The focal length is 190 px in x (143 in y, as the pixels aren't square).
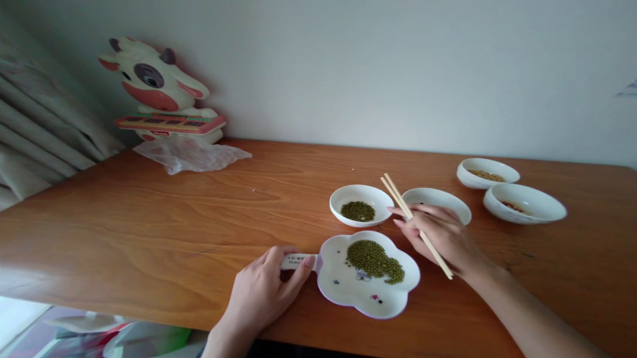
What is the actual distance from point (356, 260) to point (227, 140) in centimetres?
61.9

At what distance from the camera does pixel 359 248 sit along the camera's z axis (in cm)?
30.4

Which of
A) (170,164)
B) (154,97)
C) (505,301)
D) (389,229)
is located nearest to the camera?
(505,301)

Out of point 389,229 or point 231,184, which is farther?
point 231,184

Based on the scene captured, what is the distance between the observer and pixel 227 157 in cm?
51.6

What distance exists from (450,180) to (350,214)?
1.016 ft

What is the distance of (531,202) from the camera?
0.367 meters

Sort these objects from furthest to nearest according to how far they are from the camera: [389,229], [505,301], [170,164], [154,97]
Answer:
[154,97] > [170,164] > [389,229] > [505,301]

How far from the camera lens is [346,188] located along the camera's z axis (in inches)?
14.36

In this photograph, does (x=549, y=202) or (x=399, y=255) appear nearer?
(x=399, y=255)

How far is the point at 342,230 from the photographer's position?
1.139 feet

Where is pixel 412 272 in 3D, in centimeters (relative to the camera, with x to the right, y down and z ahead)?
(13.6, 18.1, 25.3)

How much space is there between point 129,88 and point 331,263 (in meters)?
0.728

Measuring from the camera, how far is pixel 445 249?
229 mm

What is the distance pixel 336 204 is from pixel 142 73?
1.948 feet

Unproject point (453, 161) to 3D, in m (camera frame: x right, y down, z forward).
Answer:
(0.398, -0.068, 0.544)

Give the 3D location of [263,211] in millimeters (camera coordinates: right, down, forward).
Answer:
(-115, 91, 380)

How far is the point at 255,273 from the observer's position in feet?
0.737

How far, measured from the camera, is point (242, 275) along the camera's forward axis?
23.9 cm

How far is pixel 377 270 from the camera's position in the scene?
27.3cm

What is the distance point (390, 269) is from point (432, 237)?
101 millimetres

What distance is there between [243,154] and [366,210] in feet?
1.284
